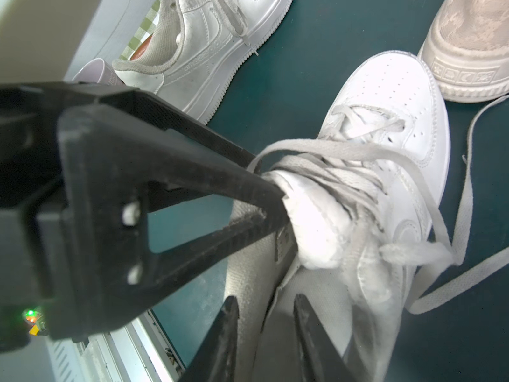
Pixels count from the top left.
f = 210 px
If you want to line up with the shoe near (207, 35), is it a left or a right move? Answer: left
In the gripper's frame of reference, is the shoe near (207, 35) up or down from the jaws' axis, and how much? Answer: up by 12.7 centimeters
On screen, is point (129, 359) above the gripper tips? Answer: no
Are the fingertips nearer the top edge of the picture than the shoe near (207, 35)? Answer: no
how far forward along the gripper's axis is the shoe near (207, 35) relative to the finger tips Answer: around 24.8 centimeters
